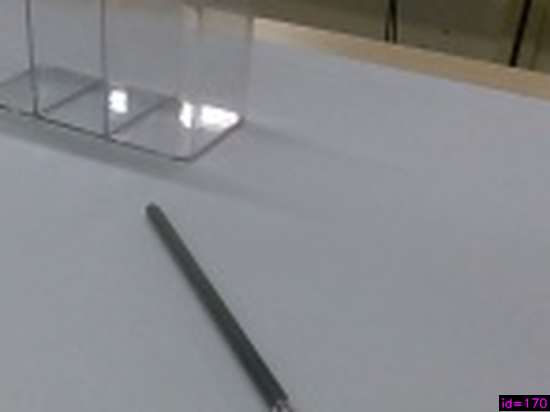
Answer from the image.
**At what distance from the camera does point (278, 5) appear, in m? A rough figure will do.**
~1.62 m

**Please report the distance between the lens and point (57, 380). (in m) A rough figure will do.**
~0.23 m

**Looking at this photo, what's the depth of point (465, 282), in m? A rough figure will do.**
~0.29 m

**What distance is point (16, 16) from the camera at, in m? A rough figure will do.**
~0.35 m

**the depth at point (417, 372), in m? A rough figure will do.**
~0.25 m

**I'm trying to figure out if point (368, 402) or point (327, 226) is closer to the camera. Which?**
Point (368, 402)

